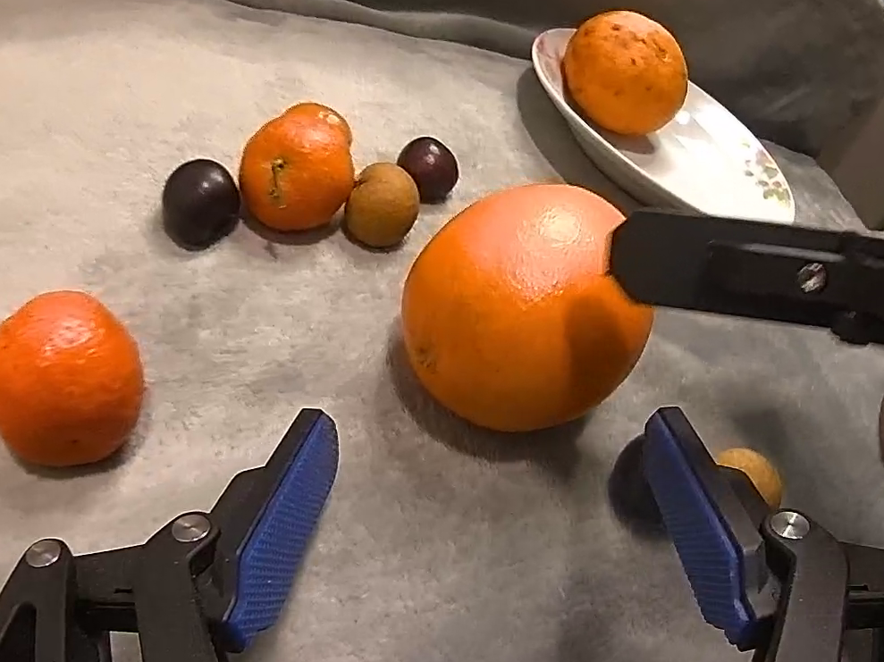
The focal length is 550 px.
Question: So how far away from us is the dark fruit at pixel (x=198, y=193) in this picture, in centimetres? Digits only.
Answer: 14.2

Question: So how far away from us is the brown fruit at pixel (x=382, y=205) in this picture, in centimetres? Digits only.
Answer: 17.0

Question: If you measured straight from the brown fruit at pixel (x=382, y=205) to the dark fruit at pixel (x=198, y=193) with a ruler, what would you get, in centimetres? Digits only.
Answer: 5.8

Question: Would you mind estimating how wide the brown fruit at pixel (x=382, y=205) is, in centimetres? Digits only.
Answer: 2.3

